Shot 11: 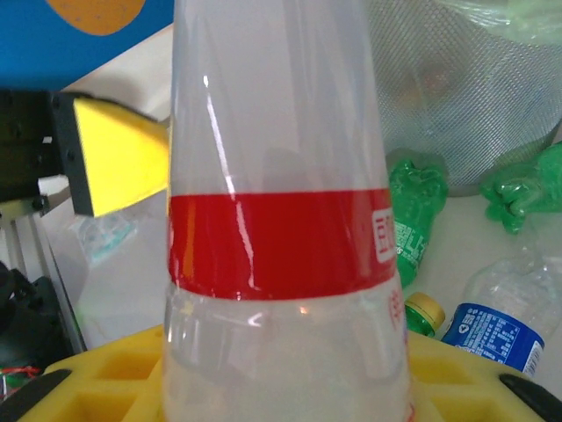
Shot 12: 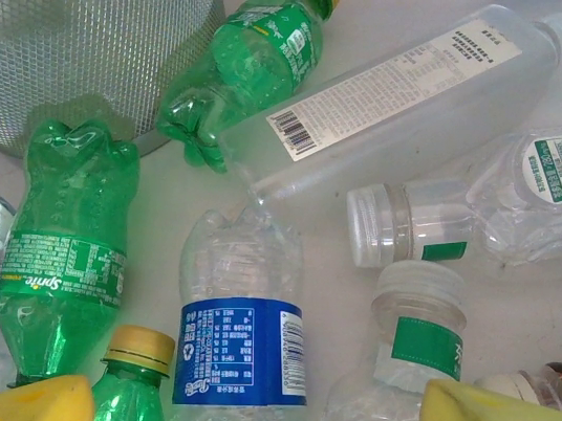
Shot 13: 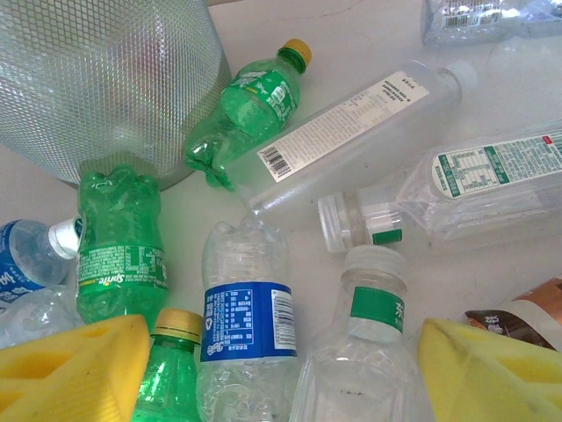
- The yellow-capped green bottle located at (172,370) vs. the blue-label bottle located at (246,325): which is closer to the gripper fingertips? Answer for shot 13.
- the blue-label bottle
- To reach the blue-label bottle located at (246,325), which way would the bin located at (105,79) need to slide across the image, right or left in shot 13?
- right
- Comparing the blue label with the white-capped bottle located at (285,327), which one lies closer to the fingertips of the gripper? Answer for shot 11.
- the white-capped bottle
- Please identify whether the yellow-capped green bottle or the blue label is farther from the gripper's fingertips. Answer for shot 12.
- the yellow-capped green bottle
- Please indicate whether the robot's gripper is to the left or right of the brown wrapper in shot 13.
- left
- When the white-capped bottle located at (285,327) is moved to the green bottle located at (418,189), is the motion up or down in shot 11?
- up
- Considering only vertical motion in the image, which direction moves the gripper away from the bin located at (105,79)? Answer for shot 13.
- down
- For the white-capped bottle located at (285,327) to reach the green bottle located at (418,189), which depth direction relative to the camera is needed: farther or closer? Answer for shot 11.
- farther
